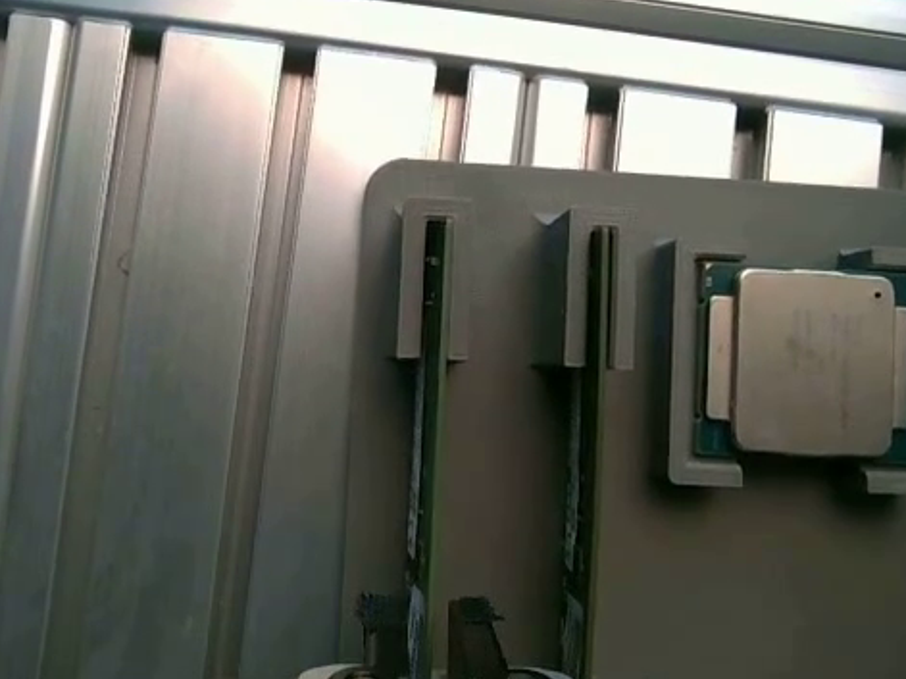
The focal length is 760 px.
<question>Determine the physical width of the square silver processor socket located at [812, 331].</question>
<answer>3.7 centimeters.</answer>
<question>Need depth of the square silver processor socket located at [812, 331] from the camera.</question>
<answer>17.3 centimeters.</answer>
